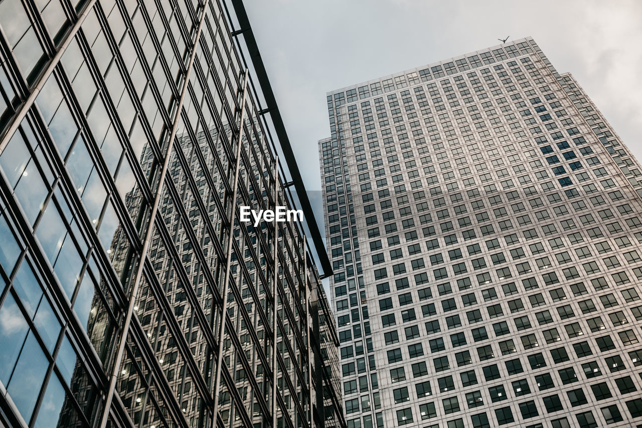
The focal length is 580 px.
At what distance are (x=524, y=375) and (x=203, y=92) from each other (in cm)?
5717

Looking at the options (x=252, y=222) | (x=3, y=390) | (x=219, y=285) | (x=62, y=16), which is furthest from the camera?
(x=252, y=222)

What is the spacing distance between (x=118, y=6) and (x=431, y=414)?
63.7 m

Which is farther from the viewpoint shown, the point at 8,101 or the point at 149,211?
the point at 149,211

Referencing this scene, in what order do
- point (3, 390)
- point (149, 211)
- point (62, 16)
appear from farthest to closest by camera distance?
point (149, 211) → point (62, 16) → point (3, 390)

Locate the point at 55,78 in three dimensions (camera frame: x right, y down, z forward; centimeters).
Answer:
(-858, -439, 1861)

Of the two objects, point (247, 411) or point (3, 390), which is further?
point (247, 411)

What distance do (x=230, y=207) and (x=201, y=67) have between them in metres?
9.01

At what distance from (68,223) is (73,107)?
4.20 m

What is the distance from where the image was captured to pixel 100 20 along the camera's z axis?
22953 mm

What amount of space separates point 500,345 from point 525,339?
335 centimetres

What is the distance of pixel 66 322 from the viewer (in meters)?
16.6

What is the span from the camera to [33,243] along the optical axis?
15.5 meters

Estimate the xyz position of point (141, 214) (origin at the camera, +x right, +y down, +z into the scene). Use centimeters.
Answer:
(-719, 2, 2303)

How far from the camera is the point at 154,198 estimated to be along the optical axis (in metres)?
24.1

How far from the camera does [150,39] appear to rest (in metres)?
28.2

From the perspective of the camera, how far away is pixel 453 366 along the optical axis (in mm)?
77125

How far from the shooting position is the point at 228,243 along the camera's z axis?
32.4m

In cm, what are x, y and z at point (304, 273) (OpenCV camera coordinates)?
(-145, 529, 5109)

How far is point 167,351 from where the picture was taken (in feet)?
74.0

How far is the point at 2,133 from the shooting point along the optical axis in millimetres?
14898

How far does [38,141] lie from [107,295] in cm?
550

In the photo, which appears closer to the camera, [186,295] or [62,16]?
[62,16]
